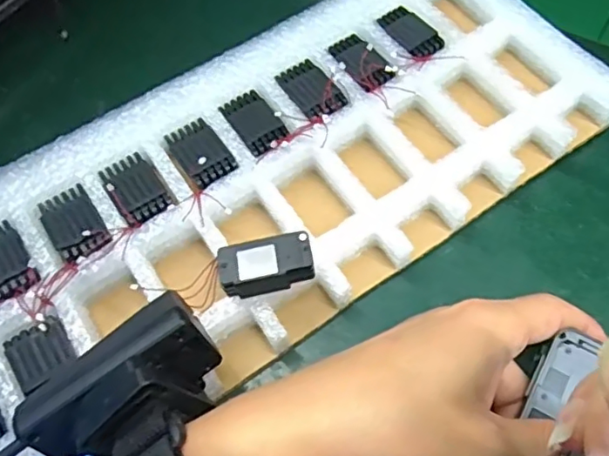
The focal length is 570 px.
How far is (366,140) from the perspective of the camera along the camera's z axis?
315 millimetres

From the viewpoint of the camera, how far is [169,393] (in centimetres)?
20.5

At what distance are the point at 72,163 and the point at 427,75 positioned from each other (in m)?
0.19

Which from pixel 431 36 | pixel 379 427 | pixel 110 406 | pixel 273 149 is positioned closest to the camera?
pixel 379 427

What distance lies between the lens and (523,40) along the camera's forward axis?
31.4 centimetres

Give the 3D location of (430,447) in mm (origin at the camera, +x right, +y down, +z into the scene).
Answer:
(40, 69, 180)

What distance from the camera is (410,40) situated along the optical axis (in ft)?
1.04

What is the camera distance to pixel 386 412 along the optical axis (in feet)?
0.59

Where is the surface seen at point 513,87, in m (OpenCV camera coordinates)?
(0.111, -0.074, 0.295)

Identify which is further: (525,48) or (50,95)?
(50,95)

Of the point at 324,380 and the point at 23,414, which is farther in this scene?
the point at 23,414

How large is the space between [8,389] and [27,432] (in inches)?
1.87

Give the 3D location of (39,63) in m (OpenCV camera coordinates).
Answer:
(-0.171, -0.108, 0.387)

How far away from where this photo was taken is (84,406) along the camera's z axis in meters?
0.21

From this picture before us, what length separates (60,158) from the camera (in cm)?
29.9

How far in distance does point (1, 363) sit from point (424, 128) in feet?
0.77

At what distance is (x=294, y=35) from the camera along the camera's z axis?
0.33 metres

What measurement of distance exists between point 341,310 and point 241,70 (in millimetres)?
143

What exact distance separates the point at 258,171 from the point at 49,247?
0.10m

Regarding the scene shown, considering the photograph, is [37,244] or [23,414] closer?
[23,414]

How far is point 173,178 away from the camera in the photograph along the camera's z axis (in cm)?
29.0

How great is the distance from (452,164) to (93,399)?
18.8 centimetres

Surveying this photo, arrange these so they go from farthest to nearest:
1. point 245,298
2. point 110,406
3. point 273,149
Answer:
1. point 273,149
2. point 245,298
3. point 110,406
